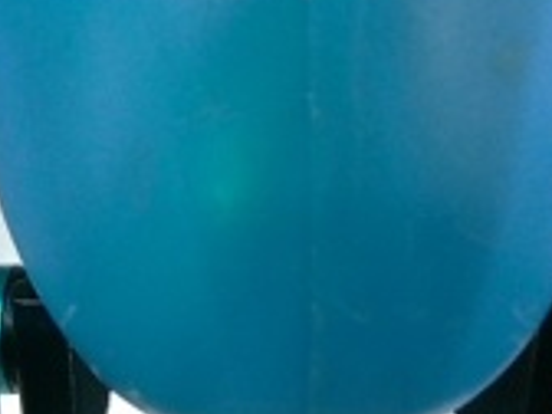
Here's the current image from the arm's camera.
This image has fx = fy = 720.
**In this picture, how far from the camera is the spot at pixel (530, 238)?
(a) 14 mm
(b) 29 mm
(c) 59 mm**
(c) 59 mm

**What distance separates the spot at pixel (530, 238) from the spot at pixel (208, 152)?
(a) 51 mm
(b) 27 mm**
(b) 27 mm

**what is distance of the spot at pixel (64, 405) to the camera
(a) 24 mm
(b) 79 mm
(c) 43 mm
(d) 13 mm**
(b) 79 mm

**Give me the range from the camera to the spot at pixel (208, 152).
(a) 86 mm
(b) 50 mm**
(b) 50 mm

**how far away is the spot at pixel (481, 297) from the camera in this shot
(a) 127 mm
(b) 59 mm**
(b) 59 mm

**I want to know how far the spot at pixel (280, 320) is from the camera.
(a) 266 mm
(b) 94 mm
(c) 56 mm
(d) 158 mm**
(c) 56 mm

